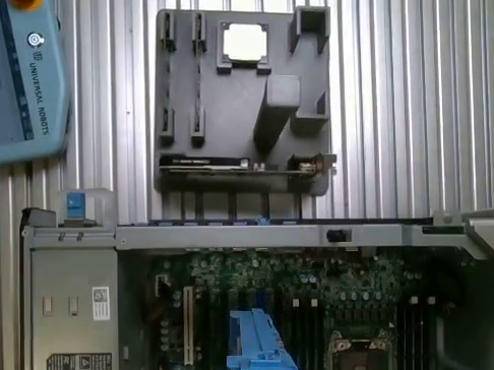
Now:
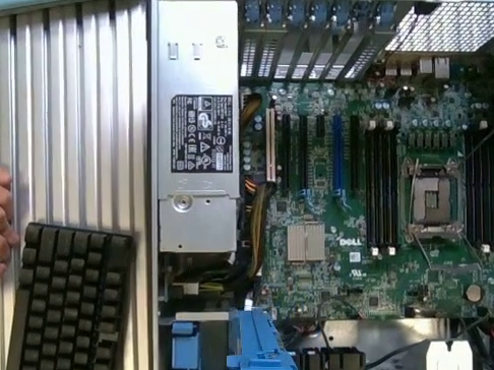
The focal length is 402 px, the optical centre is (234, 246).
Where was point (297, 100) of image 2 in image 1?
[219, 271]
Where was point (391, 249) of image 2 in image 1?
out of view
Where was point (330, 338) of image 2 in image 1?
out of view
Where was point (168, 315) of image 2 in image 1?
out of view
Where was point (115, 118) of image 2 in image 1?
hidden
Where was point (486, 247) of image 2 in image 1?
out of view
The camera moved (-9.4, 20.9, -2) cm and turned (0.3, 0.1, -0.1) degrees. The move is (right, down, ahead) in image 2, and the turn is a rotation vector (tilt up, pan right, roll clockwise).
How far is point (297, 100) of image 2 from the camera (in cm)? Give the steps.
Match in image 1: (219, 271)
Lens distortion: small
Without the rotation = (219, 271) rotated by (-0.3, -0.1, 0.1) degrees = (218, 273)
Shift in y = 273 − 100 = 173 px
Pixels from centre = 273 − 246 = 27 px
Depth = (focal length × move down − pixels from centre × move ahead) ÷ shift = (402 × 20.9 − 27 × (-2)) ÷ 173 = (8401.8 − (-54)) ÷ 173 = 8455.8 ÷ 173 = 48.9 cm
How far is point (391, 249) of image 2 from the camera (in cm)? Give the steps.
Match in image 1: out of view, so can't triangulate
Estimated depth ≈ 46.5 cm
